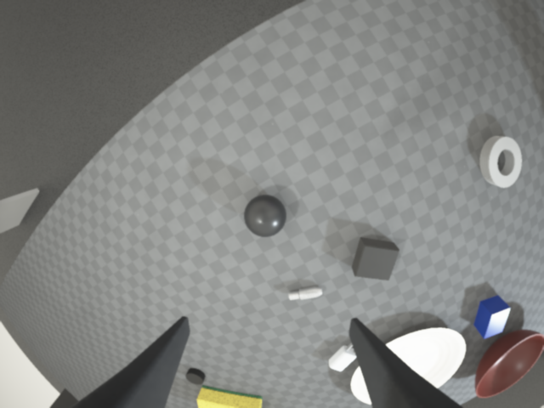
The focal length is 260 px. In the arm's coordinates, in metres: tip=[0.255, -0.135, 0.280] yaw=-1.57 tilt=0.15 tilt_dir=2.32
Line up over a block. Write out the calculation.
Block: at (375, 258)
Where the gripper would land: (290, 202)
Error right in the picture ~ 0.094 m
Error up in the picture ~ -0.051 m
Picture right, in the arm's axes = (cos(yaw), sin(yaw)) = (cos(-1.57), sin(-1.57)) = (0.001, -1.000)
Picture up, in the arm's axes = (-sin(yaw), cos(yaw)) = (1.000, 0.001)
Move = error right * picture right + error up * picture up = 0.094 * (0.001, -1.000) + (-0.051) * (1.000, 0.001) = (-0.051, -0.094) m
Goal = tip + move = (0.255, -0.135) + (-0.051, -0.094) = (0.204, -0.229) m
Length of the move = sqrt((-0.051)**2 + (-0.094)**2) = 0.107 m
Lined up before moving (within 0.02 m)? 0.107 >= 0.02, so no
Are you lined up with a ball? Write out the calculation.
Ball: at (265, 216)
Where the gripper would land: (290, 202)
Error right in the picture ~ -0.021 m
Error up in the picture ~ -0.002 m
Picture right, in the arm's axes = (cos(yaw), sin(yaw)) = (cos(-1.57), sin(-1.57)) = (0.001, -1.000)
Picture up, in the arm's axes = (-sin(yaw), cos(yaw)) = (1.000, 0.001)
Move = error right * picture right + error up * picture up = -0.021 * (0.001, -1.000) + (-0.002) * (1.000, 0.001) = (-0.002, 0.021) m
Goal = tip + move = (0.255, -0.135) + (-0.002, 0.021) = (0.253, -0.114) m
Length of the move = sqrt((-0.002)**2 + 0.021**2) = 0.021 m
Lined up (within 0.02 m)? 0.021 >= 0.02, so no
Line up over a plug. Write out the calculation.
Plug: at (305, 293)
Where the gripper would land: (290, 202)
Error right in the picture ~ 0.022 m
Error up in the picture ~ -0.106 m
Picture right, in the arm's axes = (cos(yaw), sin(yaw)) = (cos(-1.57), sin(-1.57)) = (0.001, -1.000)
Picture up, in the arm's axes = (-sin(yaw), cos(yaw)) = (1.000, 0.001)
Move = error right * picture right + error up * picture up = 0.022 * (0.001, -1.000) + (-0.106) * (1.000, 0.001) = (-0.106, -0.022) m
Goal = tip + move = (0.255, -0.135) + (-0.106, -0.022) = (0.149, -0.157) m
Length of the move = sqrt((-0.106)**2 + (-0.022)**2) = 0.108 m
Lined up before moving (within 0.02 m)? 0.108 >= 0.02, so no
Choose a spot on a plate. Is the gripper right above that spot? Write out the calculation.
Plate: at (423, 357)
Where the gripper would land: (290, 202)
Error right in the picture ~ 0.223 m
Error up in the picture ~ -0.241 m
Picture right, in the arm's axes = (cos(yaw), sin(yaw)) = (cos(-1.57), sin(-1.57)) = (0.001, -1.000)
Picture up, in the arm's axes = (-sin(yaw), cos(yaw)) = (1.000, 0.001)
Move = error right * picture right + error up * picture up = 0.223 * (0.001, -1.000) + (-0.241) * (1.000, 0.001) = (-0.241, -0.223) m
Goal = tip + move = (0.255, -0.135) + (-0.241, -0.223) = (0.014, -0.358) m
Length of the move = sqrt((-0.241)**2 + (-0.223)**2) = 0.328 m
Lined up (within 0.02 m)? 0.328 >= 0.02, so no
